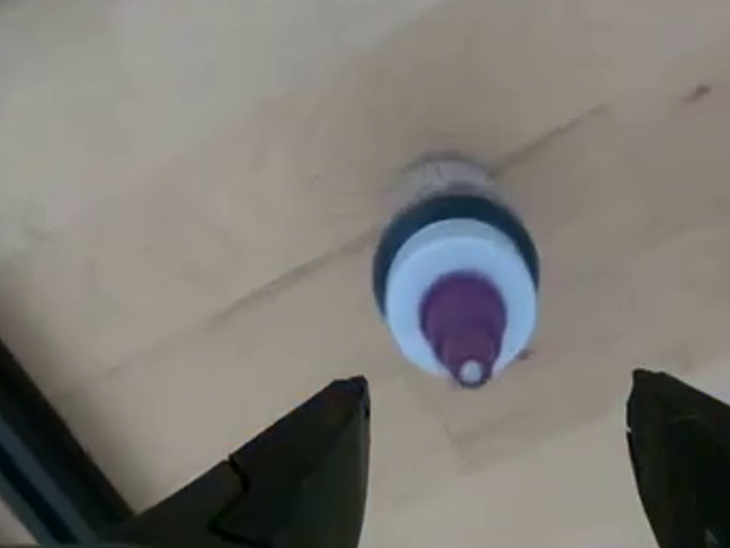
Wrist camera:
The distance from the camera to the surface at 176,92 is 21.4 cm.
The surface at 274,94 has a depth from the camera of 21.1 cm.
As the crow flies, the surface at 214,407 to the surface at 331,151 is 9.8 cm.
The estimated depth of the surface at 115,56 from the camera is 21.2 cm.
